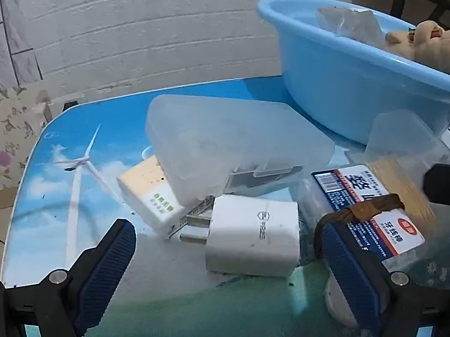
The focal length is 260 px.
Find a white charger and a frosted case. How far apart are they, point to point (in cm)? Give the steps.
White charger: pixel (254, 236), depth ≈ 12.0 cm
Frosted case: pixel (226, 149), depth ≈ 12.3 cm
Gap in the image plane ≈ 4.3 cm
Depth gap = 12.3 - 12.0 = 0.3 cm
Total distance = √(gap in the image plane² + depth gap²) = √(4.3² + 0.3²) = 4.3 cm
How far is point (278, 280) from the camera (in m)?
0.127
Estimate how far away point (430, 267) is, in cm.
12.2
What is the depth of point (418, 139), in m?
0.133
